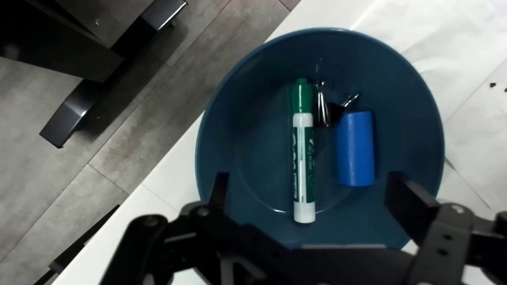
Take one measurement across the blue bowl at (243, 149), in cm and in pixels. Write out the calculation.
Real span: about 17.2 cm
Opposite edges: (197, 138), (442, 137)
Apparent span = sqrt((442 - 197)^2 + (138 - 137)^2) = 245 px
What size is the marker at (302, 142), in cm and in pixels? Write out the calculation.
Real span: about 12.0 cm
Opposite edges: (301, 78), (304, 222)
Apparent span = sqrt((304 - 301)^2 + (222 - 78)^2) = 144 px
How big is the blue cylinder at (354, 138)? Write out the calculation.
Real span: about 6.0 cm
Opposite edges: (353, 112), (357, 186)
Apparent span = sqrt((357 - 353)^2 + (186 - 112)^2) = 74 px
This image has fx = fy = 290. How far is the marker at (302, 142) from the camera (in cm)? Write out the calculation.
Depth = focal length * real span / apparent span = 290 * 12.0 / 144 = 24.2 cm
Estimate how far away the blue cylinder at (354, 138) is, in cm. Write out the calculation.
Depth = focal length * real span / apparent span = 290 * 6.0 / 74 = 23.5 cm
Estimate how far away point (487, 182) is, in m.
0.288
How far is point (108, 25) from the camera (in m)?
1.010
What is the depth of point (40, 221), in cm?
107.1
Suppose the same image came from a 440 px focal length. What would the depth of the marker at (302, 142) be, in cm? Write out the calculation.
Depth = focal length * real span / apparent span = 440 * 12.0 / 144 = 36.7 cm
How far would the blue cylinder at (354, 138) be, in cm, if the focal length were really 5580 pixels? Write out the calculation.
Depth = focal length * real span / apparent span = 5580 * 6.0 / 74 = 452.4 cm
